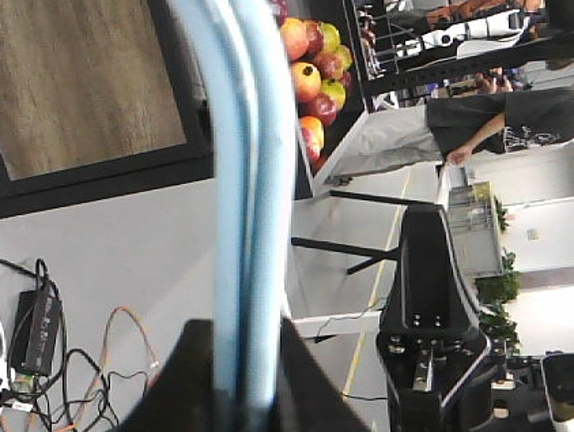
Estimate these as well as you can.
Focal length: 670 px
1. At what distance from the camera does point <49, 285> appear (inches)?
Estimated at 59.9 inches.
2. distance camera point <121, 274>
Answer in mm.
About 1914 millimetres from the camera.
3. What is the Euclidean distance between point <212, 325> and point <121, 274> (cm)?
187.0 centimetres
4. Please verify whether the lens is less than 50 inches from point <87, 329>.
nope
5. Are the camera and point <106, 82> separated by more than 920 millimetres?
yep
